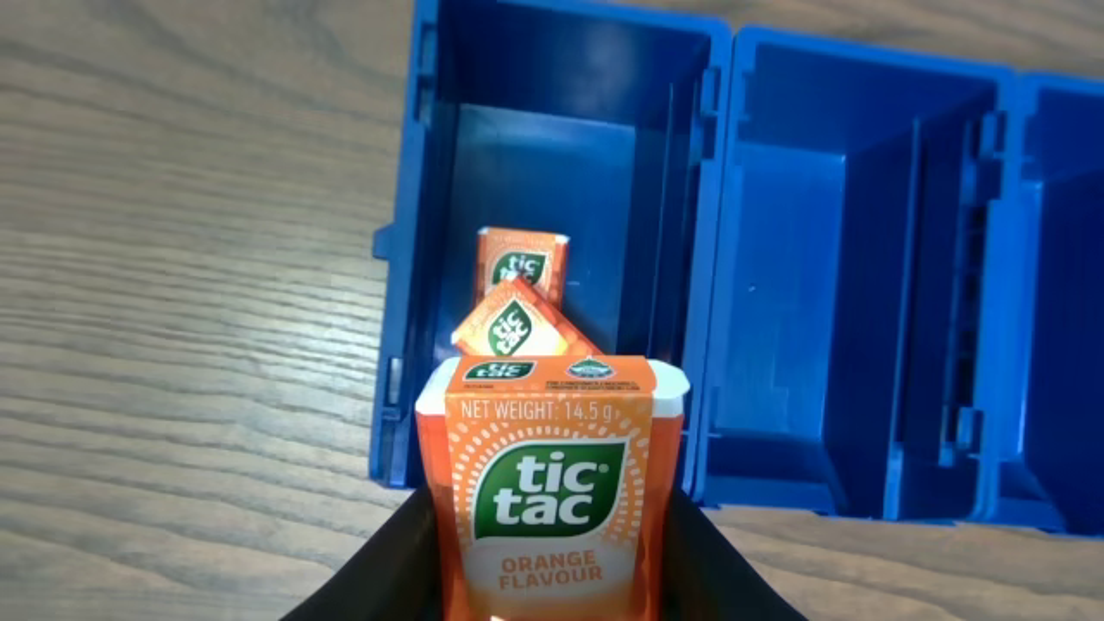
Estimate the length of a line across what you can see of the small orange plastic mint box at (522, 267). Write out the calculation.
Physical size ≈ 3.3 cm
Endpoints: (478, 264), (564, 270)
Size in the image = sqrt((564 - 478)^2 + (270 - 264)^2) = 86 px
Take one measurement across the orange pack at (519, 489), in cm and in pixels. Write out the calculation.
Physical size ≈ 3.0 cm
Endpoints: (432, 489), (670, 489)
Size in the image = 670 - 432 = 238 px
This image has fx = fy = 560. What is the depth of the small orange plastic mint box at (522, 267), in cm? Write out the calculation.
Distance from the camera = focal length * physical size / size in the image = 560 * 3.3 / 86 = 21.5 cm
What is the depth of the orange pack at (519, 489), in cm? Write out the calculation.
Distance from the camera = focal length * physical size / size in the image = 560 * 3.0 / 238 = 7.1 cm
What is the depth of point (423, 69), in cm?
16.0
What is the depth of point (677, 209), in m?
0.186
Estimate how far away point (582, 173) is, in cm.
24.7
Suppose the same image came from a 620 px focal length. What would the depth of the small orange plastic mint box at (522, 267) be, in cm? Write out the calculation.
Distance from the camera = focal length * physical size / size in the image = 620 * 3.3 / 86 = 23.8 cm
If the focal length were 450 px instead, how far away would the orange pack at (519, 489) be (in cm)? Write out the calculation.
Distance from the camera = focal length * physical size / size in the image = 450 * 3.0 / 238 = 5.7 cm
